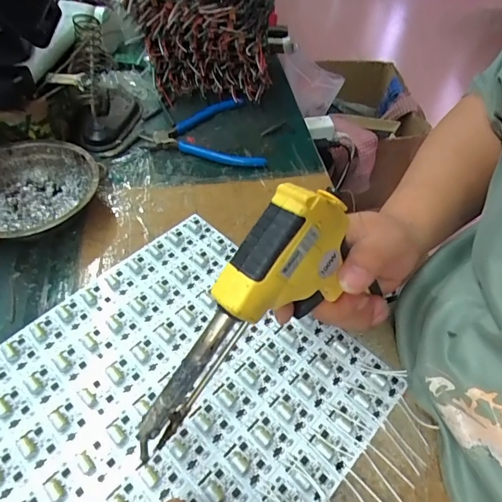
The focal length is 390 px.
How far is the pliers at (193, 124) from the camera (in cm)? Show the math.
Edge pixels: (150, 138), (267, 164)
Actual size across the line of sight ≈ 14.5 cm
Size in pixels = √((267 - 150)² + (164 - 138)²) = 120 px
Distance = focal length · actual size / size in pixels = 390 · 14.5 / 120 = 47.1 cm
